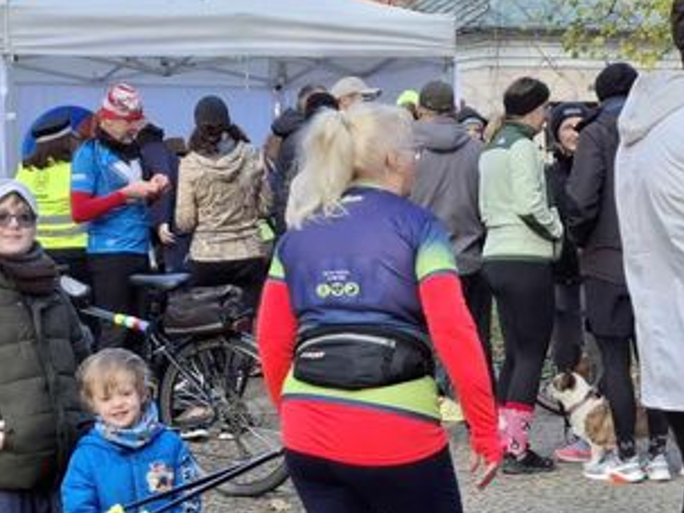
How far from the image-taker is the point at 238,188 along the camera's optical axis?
10422 mm

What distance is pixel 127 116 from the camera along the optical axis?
33.7 ft

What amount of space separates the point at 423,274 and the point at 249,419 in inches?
183

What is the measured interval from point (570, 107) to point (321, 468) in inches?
213

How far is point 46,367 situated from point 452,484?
4.57 ft

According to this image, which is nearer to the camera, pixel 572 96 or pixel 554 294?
pixel 554 294

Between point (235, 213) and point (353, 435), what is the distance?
605 centimetres

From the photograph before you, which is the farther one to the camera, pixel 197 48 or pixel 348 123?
pixel 197 48

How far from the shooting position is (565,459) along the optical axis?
9453 mm

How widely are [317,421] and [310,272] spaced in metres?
0.39

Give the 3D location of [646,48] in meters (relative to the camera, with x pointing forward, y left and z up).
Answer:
(16.75, -2.91, 1.98)

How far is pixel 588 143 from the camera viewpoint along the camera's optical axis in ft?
28.1

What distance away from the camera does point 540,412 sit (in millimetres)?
11087

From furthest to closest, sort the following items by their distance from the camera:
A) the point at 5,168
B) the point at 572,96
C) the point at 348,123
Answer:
the point at 572,96 > the point at 5,168 > the point at 348,123

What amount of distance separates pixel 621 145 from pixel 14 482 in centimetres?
213

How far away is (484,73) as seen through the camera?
34.8 meters

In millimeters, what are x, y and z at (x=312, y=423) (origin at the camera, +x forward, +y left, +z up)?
(4505, 76, -432)

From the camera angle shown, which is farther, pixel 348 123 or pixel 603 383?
pixel 603 383

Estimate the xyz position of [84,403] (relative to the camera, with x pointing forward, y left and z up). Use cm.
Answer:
(520, 77, -44)

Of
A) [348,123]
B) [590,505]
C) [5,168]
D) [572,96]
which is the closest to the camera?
[348,123]

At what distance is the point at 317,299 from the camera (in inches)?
178

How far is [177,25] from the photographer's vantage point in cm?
1441

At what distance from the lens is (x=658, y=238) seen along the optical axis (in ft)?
13.5
